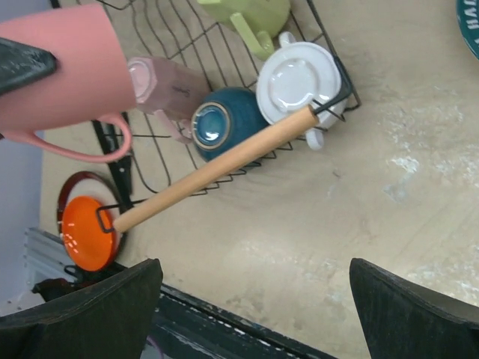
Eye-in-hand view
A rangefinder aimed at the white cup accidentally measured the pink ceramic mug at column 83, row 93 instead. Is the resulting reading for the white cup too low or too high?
too low
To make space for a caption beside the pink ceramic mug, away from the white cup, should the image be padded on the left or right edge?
left
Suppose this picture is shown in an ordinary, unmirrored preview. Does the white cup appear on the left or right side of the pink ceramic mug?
right
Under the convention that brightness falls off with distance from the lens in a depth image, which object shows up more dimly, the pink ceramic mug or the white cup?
the white cup
